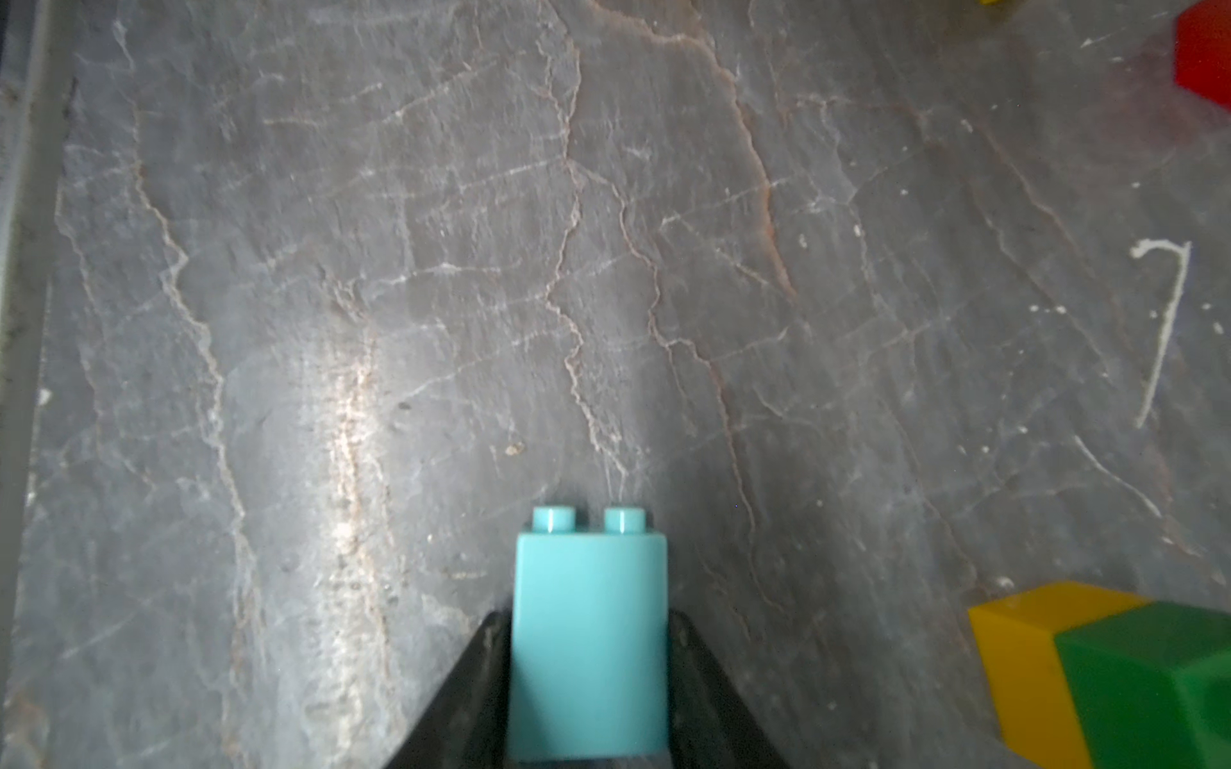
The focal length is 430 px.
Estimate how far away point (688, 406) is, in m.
0.113
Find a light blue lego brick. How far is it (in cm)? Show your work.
Position in the image: (587, 687)
Endpoints: (512, 634), (666, 634)
Size in the image = 666 - 512 = 154 px
Actual size ≈ 3.1 cm
Depth = focal length * actual size / size in the image = 430 * 3.1 / 154 = 8.7 cm
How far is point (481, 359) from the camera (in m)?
0.108
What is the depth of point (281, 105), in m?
0.113
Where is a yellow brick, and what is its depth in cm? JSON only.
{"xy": [1019, 623], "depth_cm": 10.1}
